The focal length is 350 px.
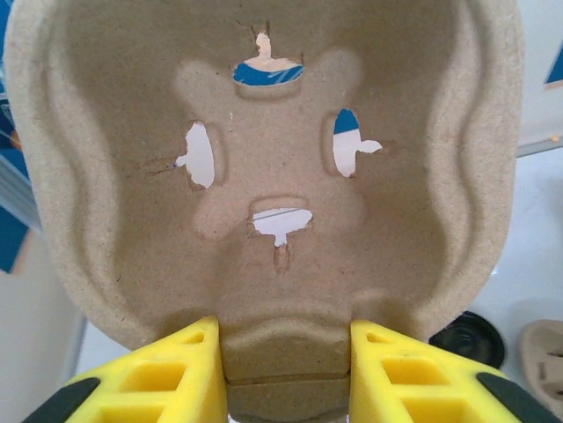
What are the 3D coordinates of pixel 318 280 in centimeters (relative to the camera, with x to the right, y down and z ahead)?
(1.0, 1.9, 9.3)

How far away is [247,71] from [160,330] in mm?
485

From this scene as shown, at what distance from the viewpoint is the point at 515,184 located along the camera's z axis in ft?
2.092

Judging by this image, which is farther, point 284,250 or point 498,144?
point 284,250

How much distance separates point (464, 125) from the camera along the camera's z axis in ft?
0.247

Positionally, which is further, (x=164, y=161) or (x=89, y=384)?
(x=164, y=161)

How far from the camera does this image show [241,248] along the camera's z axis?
0.108 meters

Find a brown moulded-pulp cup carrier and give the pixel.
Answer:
(265, 132)

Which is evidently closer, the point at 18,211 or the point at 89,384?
the point at 89,384

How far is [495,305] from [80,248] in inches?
22.91

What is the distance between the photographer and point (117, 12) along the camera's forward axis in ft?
0.241

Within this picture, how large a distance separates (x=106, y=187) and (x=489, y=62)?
0.088 meters

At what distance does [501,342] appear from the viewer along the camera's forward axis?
1.453 ft

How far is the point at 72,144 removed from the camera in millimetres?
74

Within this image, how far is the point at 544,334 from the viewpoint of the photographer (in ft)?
1.412

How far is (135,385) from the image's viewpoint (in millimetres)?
69

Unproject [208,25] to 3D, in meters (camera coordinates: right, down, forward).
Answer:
(-0.018, -0.045, 0.084)

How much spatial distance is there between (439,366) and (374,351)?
13mm
